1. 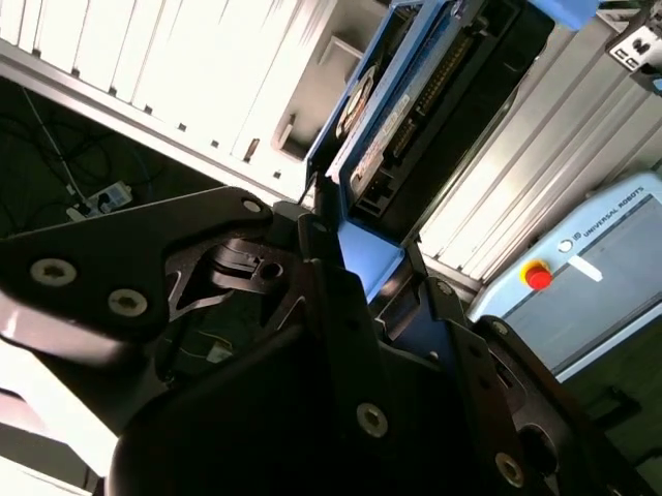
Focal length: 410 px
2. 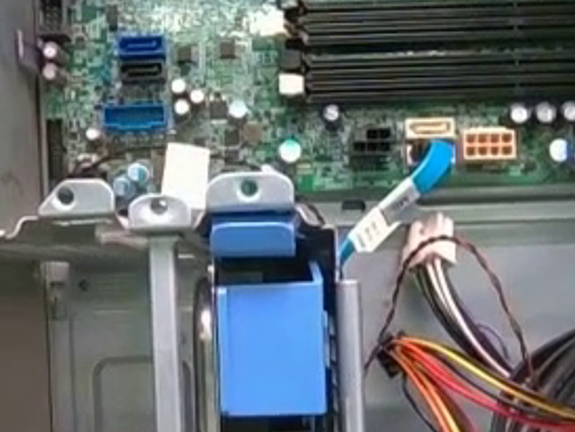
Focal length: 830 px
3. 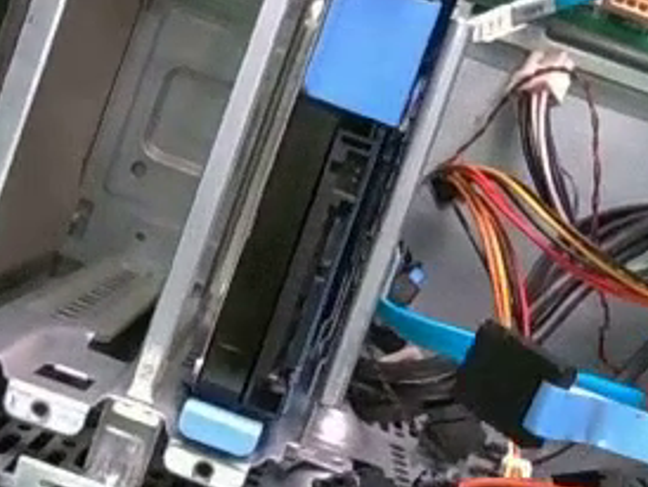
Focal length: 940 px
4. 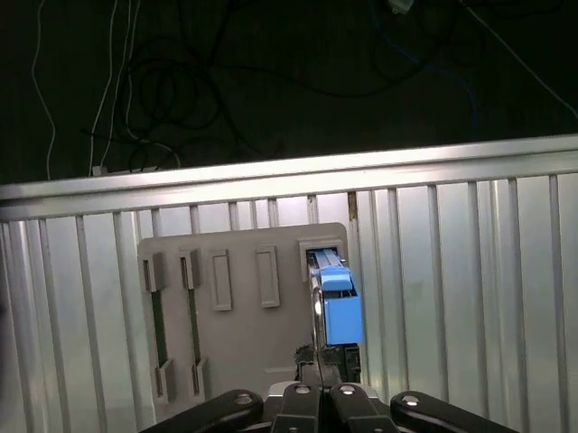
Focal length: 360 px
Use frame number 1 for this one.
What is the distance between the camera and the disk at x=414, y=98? ~4.7in.
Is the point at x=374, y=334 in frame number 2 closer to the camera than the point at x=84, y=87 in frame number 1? Yes.
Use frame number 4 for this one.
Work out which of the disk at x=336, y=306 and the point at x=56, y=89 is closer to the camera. The disk at x=336, y=306.
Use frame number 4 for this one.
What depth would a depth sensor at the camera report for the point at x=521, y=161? ~13.7in.
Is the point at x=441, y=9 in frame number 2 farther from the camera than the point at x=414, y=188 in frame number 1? Yes.
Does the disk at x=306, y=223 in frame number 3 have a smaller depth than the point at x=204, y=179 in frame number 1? Yes.
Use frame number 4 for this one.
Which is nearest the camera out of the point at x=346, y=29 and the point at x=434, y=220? The point at x=434, y=220.
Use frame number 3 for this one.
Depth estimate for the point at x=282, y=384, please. ~7.9in.
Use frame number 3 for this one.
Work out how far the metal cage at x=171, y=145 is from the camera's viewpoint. ~13.8in.
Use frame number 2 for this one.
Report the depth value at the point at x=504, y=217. ~12.6in.
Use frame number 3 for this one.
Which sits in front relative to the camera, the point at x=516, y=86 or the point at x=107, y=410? The point at x=107, y=410.
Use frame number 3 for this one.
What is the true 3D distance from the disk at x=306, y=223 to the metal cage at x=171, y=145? ~6.5in.
